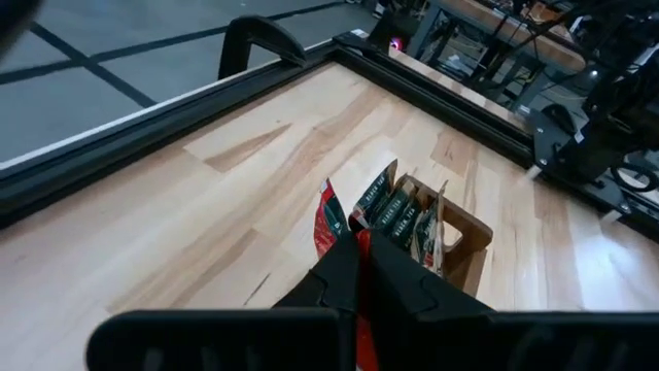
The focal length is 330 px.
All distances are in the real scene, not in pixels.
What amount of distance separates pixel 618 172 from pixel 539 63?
1.20 m

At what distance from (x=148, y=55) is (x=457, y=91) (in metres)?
1.76

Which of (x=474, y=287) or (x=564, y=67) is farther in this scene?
(x=564, y=67)

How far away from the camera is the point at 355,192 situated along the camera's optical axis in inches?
11.44

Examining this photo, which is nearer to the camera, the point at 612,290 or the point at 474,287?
the point at 474,287

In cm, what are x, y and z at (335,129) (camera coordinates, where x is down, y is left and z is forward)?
(-6.2, -0.4, 35.0)

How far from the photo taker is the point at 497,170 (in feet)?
1.32

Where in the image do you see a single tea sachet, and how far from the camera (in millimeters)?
(330, 218), 123 millimeters

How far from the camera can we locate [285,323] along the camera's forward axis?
3.5cm

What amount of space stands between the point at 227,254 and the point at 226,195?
0.05 meters

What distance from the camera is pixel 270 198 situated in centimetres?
25.2

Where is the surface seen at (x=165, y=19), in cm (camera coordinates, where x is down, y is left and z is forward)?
(-106.6, 104.6, 208.2)

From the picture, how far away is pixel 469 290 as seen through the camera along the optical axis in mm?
189

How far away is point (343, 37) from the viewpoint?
49.2 cm

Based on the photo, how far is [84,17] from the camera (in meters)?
1.79

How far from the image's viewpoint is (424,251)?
172 mm

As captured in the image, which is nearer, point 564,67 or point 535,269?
point 535,269

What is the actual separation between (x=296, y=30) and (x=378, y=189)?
9.094 feet
